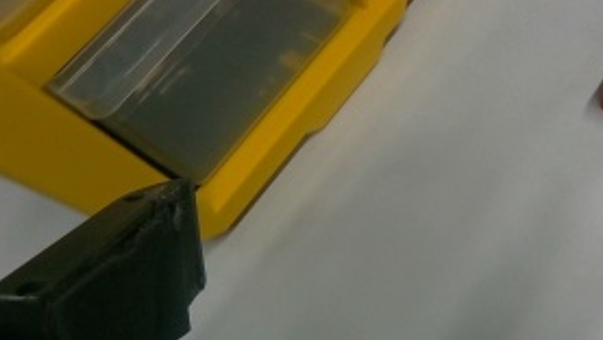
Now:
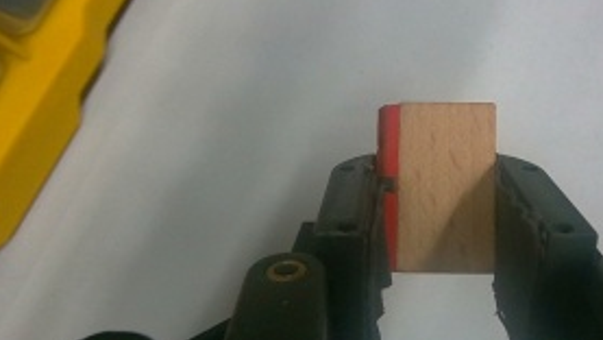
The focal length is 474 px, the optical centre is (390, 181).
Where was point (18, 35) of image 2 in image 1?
out of view
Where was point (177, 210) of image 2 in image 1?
[438, 122]
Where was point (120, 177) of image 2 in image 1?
[400, 98]
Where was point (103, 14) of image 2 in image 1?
out of view
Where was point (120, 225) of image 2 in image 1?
[396, 128]
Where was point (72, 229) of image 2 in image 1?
[363, 128]
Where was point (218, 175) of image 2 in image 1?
[471, 101]
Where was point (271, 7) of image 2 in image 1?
out of view
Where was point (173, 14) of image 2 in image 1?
out of view
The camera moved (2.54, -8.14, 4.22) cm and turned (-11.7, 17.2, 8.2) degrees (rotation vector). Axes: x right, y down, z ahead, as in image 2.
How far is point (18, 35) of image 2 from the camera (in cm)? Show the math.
In image 1: out of view, so can't triangulate
Depth by eye: about 14.6 cm
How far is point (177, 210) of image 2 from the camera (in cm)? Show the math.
In image 1: (438, 122)
Lens distortion: small
Without the rotation = (438, 122) rotated by (11.7, -17.2, -8.2) degrees = (276, 21)
Shift in y = 21 - 210 = -189 px
Pixels from centre = 21 - 181 = -160 px
Depth = (focal length * move down - pixels from centre * move ahead) / shift = (474 * (-8.14) - (-160) * 4.22) / (-189) = (-3858.36 - (-675.2)) / (-189) = -3183.16 / (-189) = 16.8 cm
